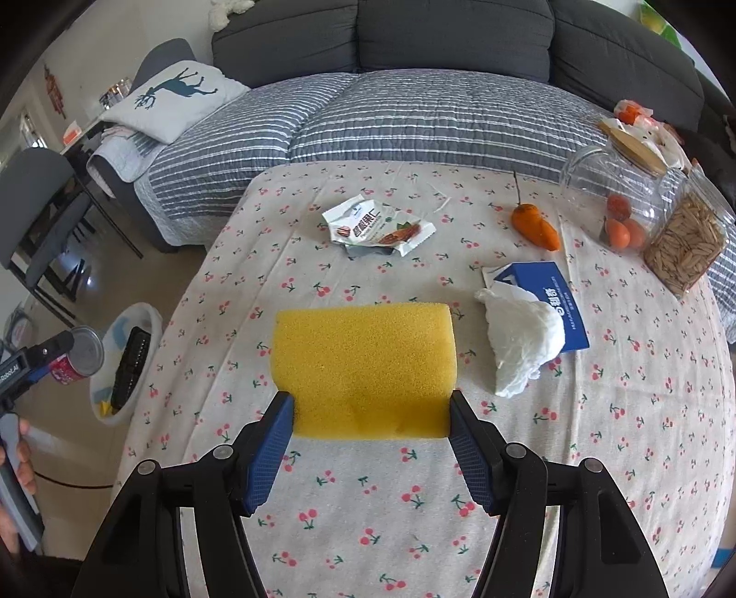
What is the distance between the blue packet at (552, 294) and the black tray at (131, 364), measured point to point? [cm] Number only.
45.9
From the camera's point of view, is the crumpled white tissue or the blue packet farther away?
blue packet
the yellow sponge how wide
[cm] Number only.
7.9
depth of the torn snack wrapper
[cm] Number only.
27.9
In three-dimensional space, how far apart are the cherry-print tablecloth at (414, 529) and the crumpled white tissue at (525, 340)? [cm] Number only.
14.6
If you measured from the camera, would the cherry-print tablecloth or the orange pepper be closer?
cherry-print tablecloth
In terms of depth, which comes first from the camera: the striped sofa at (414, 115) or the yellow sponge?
yellow sponge
